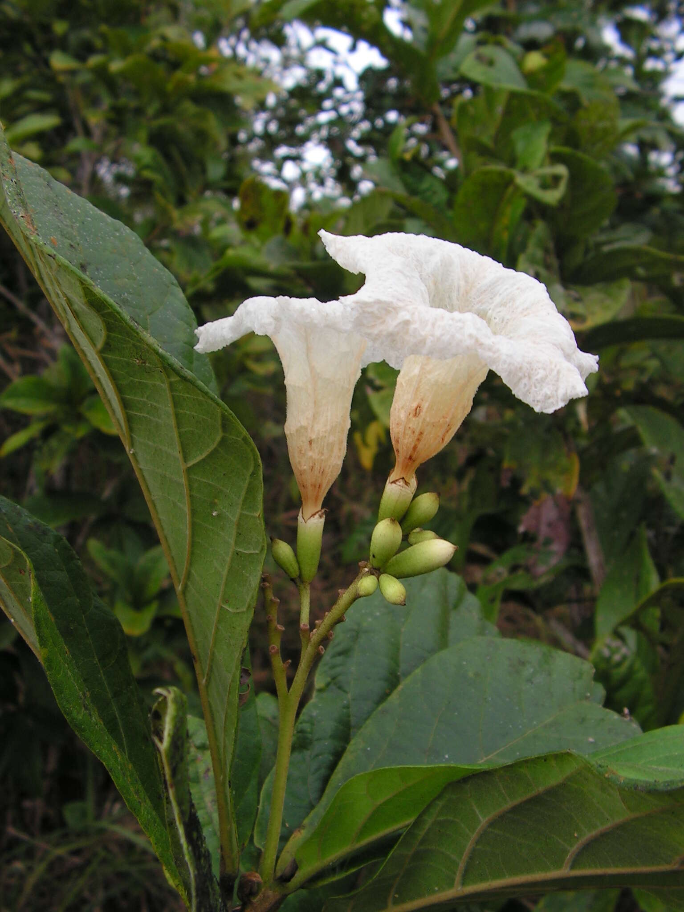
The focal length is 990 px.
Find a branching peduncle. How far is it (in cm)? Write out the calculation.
Location: (293, 702)
Edge pixels: (265, 888), (307, 584)
Size in pixels = sqrt((307 - 265)^2 + (888 - 584)^2) = 307 px
Real size ≈ 5.8 cm
Distance from the camera = focal length * real size / size in pixels = 990 * 5.8 / 307 = 18.7 cm
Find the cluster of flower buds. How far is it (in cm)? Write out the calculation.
Location: (409, 528)
Edge pixels: (399, 604), (414, 477)
Size in pixels = sqrt((414 - 399)^2 + (604 - 477)^2) = 128 px
Real size ≈ 2.4 cm
Distance from the camera = focal length * real size / size in pixels = 990 * 2.4 / 128 = 18.6 cm
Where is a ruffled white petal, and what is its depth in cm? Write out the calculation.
Location: (462, 314)
Edge pixels: (320, 234), (591, 371)
Size in pixels = sqrt((591 - 320)^2 + (371 - 234)^2) = 304 px
Real size ≈ 5.7 cm
Distance from the camera = focal length * real size / size in pixels = 990 * 5.7 / 304 = 18.6 cm
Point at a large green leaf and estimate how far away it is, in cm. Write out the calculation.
Location: (464, 730)
Edge pixels: (287, 847), (593, 669)
Size in pixels = sqrt((593 - 287)^2 + (847 - 669)^2) = 354 px
Real size ≈ 7.8 cm
Distance from the camera = focal length * real size / size in pixels = 990 * 7.8 / 354 = 21.8 cm
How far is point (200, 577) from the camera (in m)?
0.179
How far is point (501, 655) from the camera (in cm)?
22.9
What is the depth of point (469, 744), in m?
0.215
